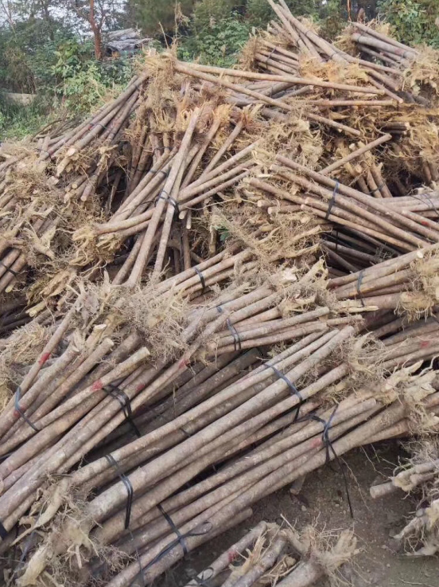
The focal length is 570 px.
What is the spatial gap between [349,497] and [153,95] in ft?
12.1

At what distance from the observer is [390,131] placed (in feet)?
17.2

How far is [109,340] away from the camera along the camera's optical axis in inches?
124

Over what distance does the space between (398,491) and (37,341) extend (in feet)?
8.02

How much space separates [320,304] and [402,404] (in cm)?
79

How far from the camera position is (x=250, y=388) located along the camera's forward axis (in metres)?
3.37

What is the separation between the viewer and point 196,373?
141 inches

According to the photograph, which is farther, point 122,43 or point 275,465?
point 122,43

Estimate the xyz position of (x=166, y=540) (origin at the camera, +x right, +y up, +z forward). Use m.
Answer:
(-0.27, -1.26, 3.01)

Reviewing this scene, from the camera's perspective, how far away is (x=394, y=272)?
3985 mm

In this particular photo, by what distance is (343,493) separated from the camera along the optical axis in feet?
12.2

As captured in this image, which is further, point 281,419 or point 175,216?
point 175,216

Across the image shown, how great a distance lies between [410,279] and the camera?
3939 mm

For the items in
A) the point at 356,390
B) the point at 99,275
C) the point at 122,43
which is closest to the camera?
the point at 356,390

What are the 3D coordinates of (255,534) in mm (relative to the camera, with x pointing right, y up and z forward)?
(190, -1267, 3121)

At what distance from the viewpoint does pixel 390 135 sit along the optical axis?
16.6 feet

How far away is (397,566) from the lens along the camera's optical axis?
10.8 ft

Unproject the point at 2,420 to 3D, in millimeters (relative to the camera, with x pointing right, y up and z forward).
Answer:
(-1192, -696, 3168)

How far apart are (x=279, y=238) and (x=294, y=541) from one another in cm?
198

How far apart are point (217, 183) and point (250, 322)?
5.17 ft

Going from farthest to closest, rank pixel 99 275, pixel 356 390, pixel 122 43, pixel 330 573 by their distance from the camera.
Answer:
1. pixel 122 43
2. pixel 99 275
3. pixel 356 390
4. pixel 330 573

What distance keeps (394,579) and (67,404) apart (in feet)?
6.55
